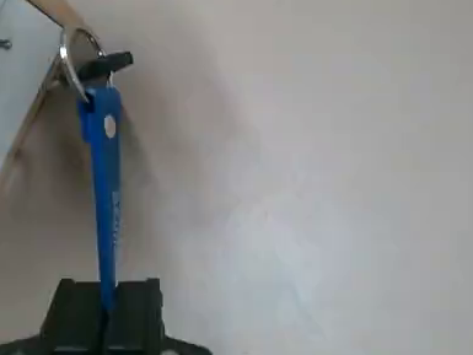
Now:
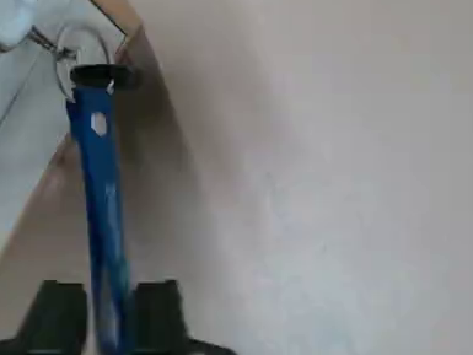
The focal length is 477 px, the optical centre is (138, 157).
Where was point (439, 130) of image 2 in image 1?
[355, 95]
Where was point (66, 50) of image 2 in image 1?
[6, 45]
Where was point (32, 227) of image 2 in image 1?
out of view
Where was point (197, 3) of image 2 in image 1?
out of view
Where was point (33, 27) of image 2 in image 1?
out of view
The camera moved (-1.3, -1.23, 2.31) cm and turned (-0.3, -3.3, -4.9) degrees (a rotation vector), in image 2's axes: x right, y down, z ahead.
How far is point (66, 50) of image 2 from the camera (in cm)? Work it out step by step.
Match in image 1: (6, 45)
Lens distortion: small
Without the rotation = (6, 45) rotated by (0.3, 3.3, 4.9) degrees = (45, 34)
Disparity in x = 45 - 66 = -21 px
Pixels from centre = 45 - 138 = -93 px
Depth = (focal length * move right - pixels from centre * move ahead) / disparity = (477 * (-1.3) - (-93) * 2.31) / (-21) = (-620.1 - (-214.83)) / (-21) = -405.27 / (-21) = 19.3 cm
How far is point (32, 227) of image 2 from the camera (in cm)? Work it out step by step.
Match in image 1: out of view, so can't triangulate
Estimated depth: about 29.9 cm
